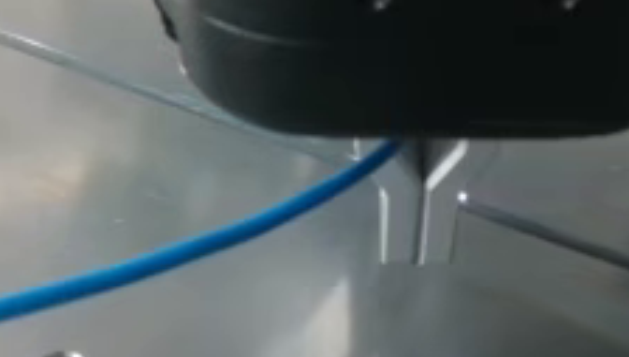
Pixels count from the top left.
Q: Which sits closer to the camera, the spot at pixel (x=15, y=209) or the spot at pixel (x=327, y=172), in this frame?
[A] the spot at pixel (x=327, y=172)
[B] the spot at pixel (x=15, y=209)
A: [B] the spot at pixel (x=15, y=209)
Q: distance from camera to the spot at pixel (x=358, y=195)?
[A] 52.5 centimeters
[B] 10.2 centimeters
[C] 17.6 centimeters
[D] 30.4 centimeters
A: [C] 17.6 centimeters
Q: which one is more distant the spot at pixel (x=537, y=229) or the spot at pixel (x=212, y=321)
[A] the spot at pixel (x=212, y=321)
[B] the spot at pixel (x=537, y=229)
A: [B] the spot at pixel (x=537, y=229)
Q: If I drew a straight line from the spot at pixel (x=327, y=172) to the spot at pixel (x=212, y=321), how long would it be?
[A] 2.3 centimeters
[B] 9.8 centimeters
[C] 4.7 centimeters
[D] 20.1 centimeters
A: [C] 4.7 centimeters
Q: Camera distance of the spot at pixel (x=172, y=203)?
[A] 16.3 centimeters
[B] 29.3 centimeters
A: [A] 16.3 centimeters
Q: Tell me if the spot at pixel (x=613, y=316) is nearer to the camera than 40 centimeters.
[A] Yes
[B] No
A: [A] Yes
